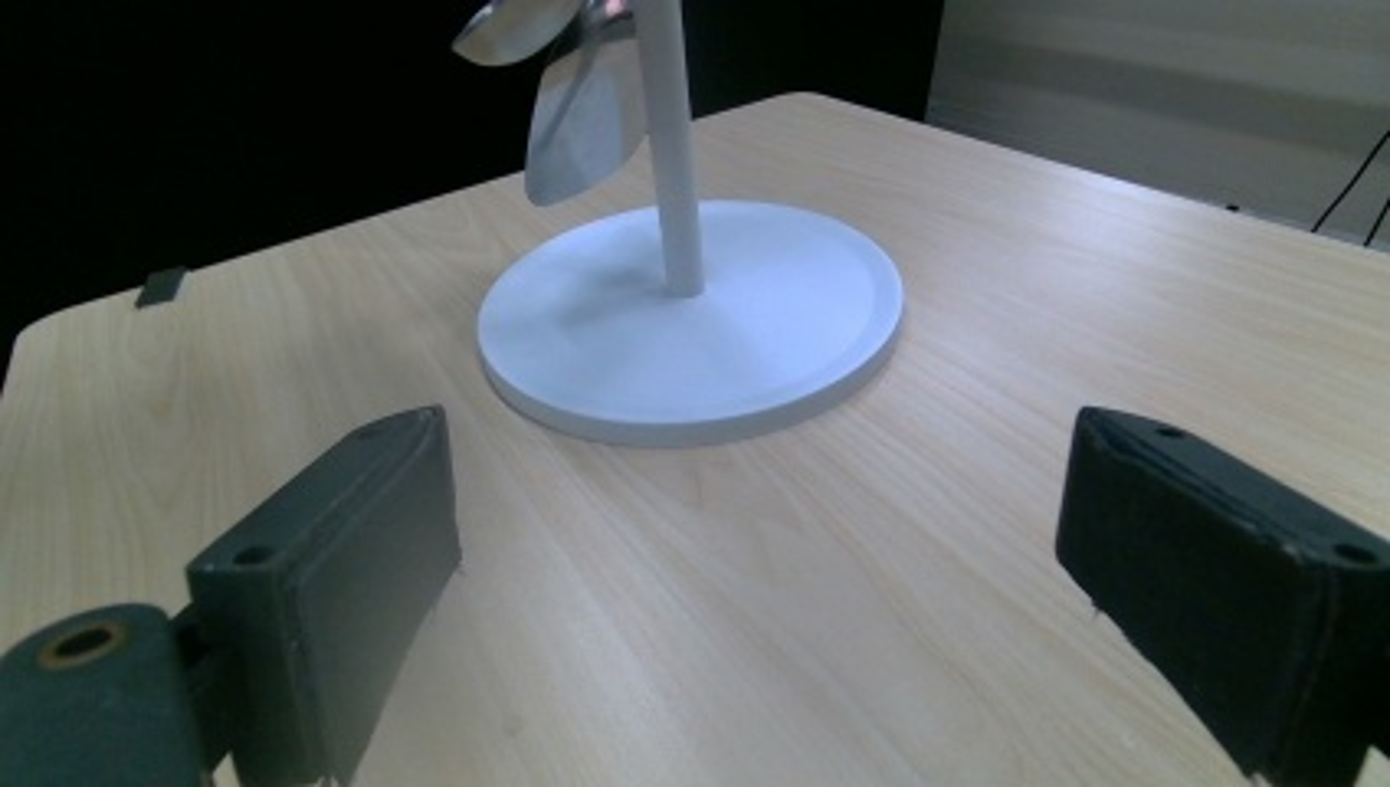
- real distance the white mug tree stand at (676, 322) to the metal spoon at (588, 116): 103mm.
